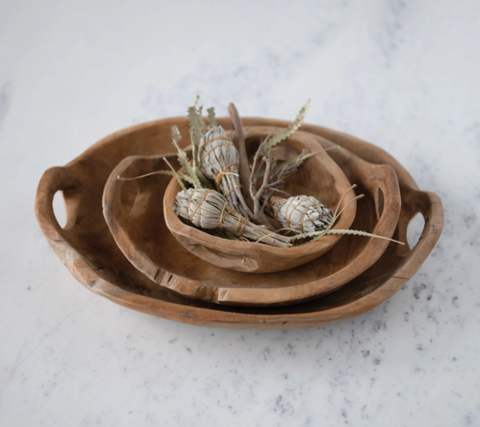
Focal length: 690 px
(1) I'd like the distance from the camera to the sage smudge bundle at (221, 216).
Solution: 29.8 inches
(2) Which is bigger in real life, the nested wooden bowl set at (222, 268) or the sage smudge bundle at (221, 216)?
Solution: the nested wooden bowl set
